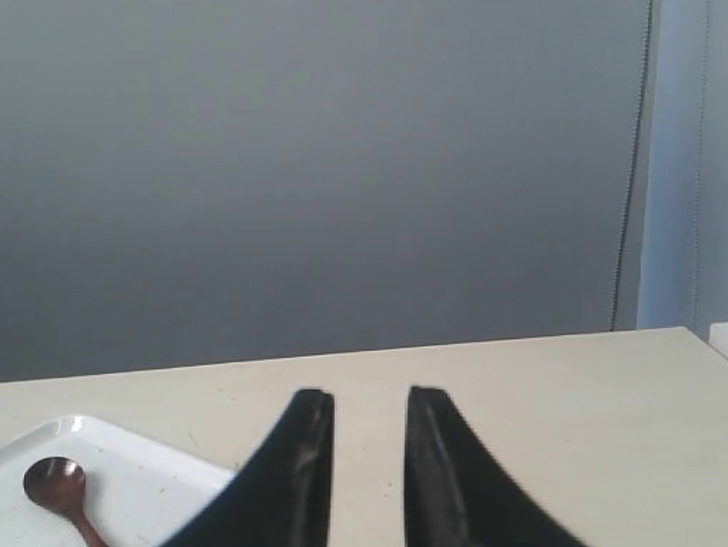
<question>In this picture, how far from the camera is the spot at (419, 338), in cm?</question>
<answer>About 101.1 cm from the camera.</answer>
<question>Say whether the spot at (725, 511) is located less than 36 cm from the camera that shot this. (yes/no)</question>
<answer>No.</answer>
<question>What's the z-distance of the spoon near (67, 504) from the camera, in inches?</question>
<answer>Looks like 19.8 in.</answer>
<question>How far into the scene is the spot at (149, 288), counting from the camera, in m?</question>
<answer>About 0.944 m.</answer>
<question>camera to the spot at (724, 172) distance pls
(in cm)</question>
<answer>It's about 95.5 cm away.</answer>
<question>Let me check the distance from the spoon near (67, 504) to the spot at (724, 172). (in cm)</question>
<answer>My estimate is 88.2 cm.</answer>
